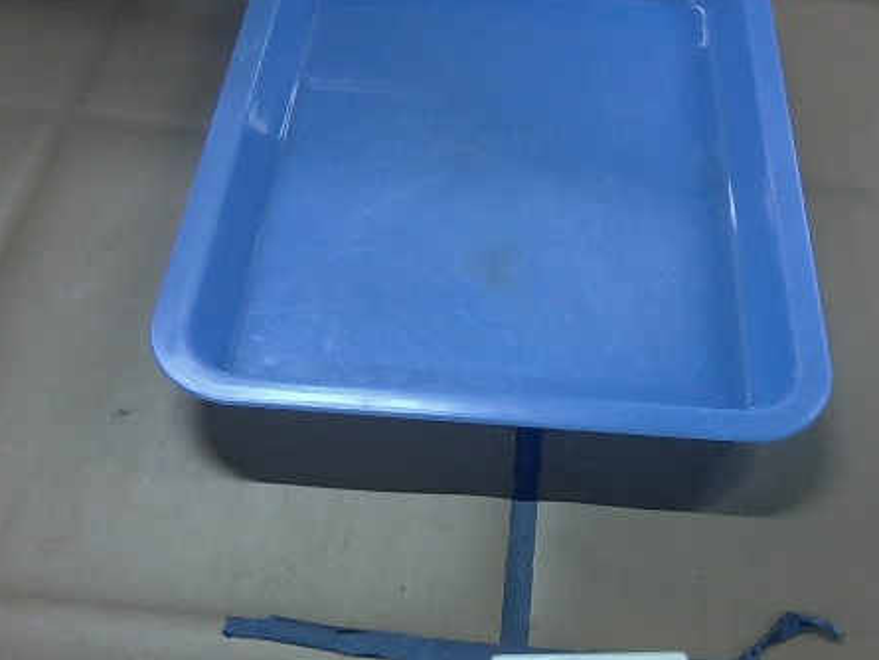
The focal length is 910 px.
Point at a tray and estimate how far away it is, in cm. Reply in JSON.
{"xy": [498, 194], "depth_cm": 43.8}
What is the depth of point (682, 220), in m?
0.438
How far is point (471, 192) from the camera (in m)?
0.438
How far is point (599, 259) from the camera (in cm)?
42.2
